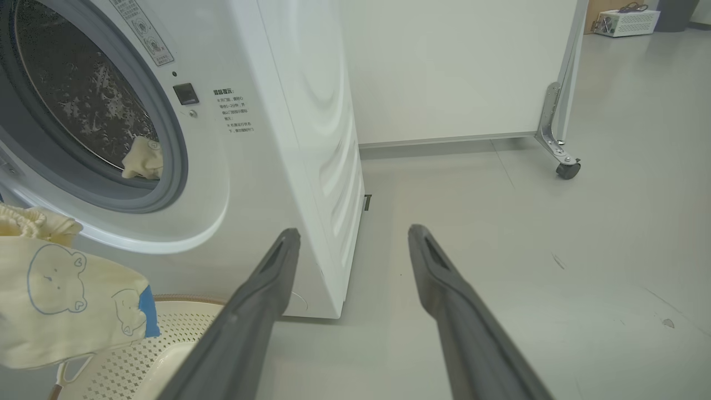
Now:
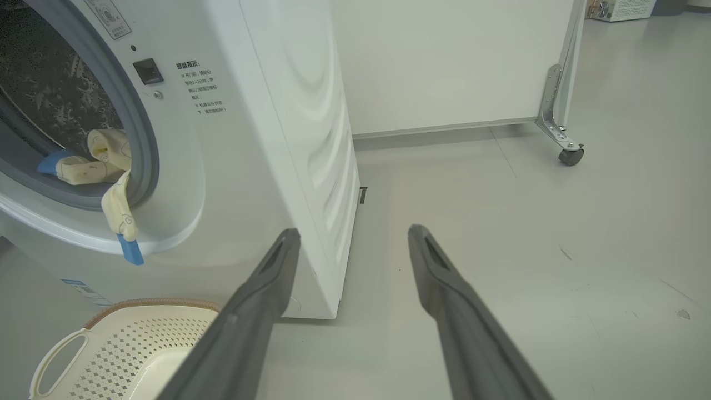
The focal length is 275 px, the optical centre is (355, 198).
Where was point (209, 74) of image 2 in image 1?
[241, 100]
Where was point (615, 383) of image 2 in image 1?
[600, 386]
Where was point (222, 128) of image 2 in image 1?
[249, 144]
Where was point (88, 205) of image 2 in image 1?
[118, 207]
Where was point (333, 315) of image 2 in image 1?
[337, 315]
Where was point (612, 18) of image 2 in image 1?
[615, 33]
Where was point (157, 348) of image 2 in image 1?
[171, 342]
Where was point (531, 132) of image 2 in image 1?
[531, 145]
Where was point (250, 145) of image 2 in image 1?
[272, 160]
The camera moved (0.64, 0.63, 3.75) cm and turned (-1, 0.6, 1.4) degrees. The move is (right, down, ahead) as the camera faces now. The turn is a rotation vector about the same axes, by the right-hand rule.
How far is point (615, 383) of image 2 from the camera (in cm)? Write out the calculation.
Match in image 1: (600, 386)
Lens distortion: too large to triangulate
Depth ≈ 38.1 cm
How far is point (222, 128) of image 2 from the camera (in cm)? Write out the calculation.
Match in image 1: (249, 144)
Lens distortion: small
With the camera's turn undone = (249, 144) rotated by (1, -0.6, -1.4) degrees = (244, 141)
Parallax in x = 244 − 222 = 22 px
Pixels from centre = 244 − 355 = -111 px
Depth = (focal length × move right − pixels from centre × move ahead) / parallax = (275 × 0.64 − (-111) × 3.75) / 22 = (176 − (-416.25)) / 22 = 592.25 / 22 = 26.9 cm
